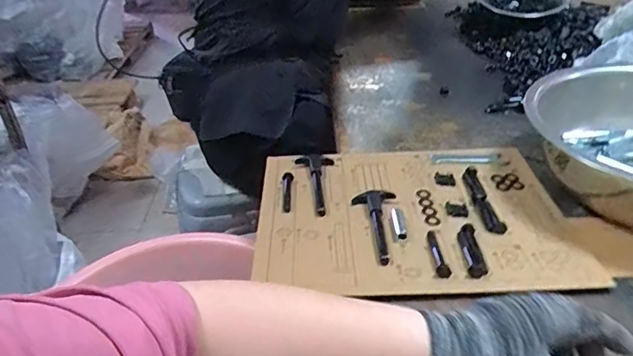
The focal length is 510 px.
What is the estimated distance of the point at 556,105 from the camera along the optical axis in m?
0.734

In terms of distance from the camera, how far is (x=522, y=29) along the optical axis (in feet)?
3.913

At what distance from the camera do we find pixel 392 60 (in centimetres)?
119.9

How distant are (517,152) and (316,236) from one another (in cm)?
36.8

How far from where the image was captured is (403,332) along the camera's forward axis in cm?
34.4

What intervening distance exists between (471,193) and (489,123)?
245 millimetres

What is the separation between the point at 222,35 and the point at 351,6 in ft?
1.278

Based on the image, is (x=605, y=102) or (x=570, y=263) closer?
(x=570, y=263)

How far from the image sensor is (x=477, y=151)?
784 mm

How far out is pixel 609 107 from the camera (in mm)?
747

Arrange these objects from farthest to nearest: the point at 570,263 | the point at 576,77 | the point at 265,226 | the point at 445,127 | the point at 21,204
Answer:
the point at 21,204, the point at 445,127, the point at 576,77, the point at 265,226, the point at 570,263

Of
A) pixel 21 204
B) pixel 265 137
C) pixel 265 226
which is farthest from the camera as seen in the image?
pixel 21 204

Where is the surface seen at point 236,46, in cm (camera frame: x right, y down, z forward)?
(-16.9, -27.7, 106.3)

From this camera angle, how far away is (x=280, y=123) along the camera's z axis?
1.020m

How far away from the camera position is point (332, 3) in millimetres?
1120

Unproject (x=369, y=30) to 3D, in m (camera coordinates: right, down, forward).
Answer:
(0.147, -0.411, 1.409)

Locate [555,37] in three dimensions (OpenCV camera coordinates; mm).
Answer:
(541, -318, 1144)

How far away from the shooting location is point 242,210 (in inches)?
44.94

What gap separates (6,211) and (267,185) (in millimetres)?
812

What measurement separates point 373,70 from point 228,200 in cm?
44.0

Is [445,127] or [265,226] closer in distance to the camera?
[265,226]

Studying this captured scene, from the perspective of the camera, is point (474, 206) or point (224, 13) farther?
point (224, 13)

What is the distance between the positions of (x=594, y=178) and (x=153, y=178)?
1.701m
